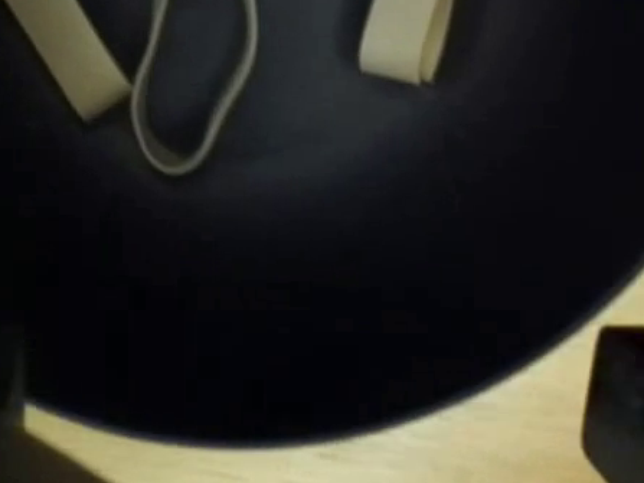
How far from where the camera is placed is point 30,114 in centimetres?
23.1

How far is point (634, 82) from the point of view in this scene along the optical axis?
0.692ft

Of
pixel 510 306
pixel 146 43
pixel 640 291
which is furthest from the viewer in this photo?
pixel 640 291

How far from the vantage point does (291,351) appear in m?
0.214

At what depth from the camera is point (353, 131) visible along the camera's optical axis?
0.242 metres

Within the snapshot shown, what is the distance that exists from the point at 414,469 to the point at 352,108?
9.4 cm

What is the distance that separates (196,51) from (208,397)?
8.0 cm

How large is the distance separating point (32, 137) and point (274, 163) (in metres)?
0.055

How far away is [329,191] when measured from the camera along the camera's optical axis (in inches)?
9.52

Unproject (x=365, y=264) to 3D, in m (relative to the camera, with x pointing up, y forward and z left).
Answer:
(-0.005, 0.230, -0.008)

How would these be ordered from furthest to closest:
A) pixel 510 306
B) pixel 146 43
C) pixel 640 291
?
1. pixel 640 291
2. pixel 146 43
3. pixel 510 306

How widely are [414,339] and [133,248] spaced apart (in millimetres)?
64

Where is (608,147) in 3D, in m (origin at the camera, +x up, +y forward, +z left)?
(0.018, 0.212, -0.052)

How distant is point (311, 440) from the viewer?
0.635ft

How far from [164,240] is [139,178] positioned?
0.016 meters

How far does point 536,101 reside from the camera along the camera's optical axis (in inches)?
9.04

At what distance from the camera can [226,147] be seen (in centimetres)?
24.1

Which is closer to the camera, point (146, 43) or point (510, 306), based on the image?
point (510, 306)

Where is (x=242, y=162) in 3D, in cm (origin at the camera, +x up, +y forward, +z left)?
(1.8, 24.2, 1.8)

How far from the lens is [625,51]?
0.703 feet
